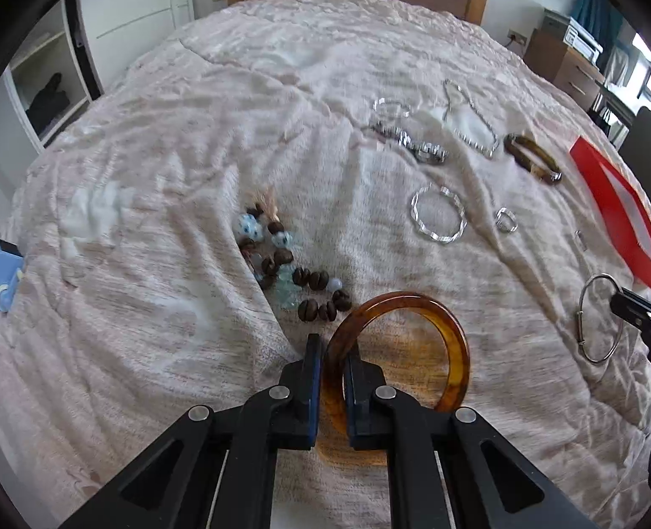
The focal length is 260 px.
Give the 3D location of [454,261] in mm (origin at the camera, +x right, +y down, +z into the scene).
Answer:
(75, -3, 139)

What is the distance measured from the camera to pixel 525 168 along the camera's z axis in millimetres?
180

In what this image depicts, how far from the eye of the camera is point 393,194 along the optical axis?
0.153 meters

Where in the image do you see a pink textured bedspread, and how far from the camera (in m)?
[199, 156], 0.159 m

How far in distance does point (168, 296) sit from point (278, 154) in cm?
11.0

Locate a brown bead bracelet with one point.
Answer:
[283,262]

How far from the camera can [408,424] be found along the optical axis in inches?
2.29

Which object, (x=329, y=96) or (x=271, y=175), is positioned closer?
(x=271, y=175)

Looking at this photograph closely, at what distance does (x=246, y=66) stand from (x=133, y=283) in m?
0.324

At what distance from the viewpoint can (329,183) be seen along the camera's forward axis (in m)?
0.152

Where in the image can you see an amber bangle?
[447, 325]

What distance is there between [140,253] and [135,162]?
97 mm

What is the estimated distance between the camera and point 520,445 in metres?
0.086

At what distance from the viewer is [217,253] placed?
0.130 metres

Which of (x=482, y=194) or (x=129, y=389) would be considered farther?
(x=482, y=194)

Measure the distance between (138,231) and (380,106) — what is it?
0.229 metres

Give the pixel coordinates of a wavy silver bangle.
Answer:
[437,216]

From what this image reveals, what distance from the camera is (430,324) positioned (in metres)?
0.125

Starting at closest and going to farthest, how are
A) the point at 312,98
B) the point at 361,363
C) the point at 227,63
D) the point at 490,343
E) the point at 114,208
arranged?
the point at 361,363, the point at 490,343, the point at 114,208, the point at 312,98, the point at 227,63

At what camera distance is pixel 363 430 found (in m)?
0.062

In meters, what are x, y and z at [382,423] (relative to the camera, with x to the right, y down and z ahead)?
(0.016, 0.046, 0.064)
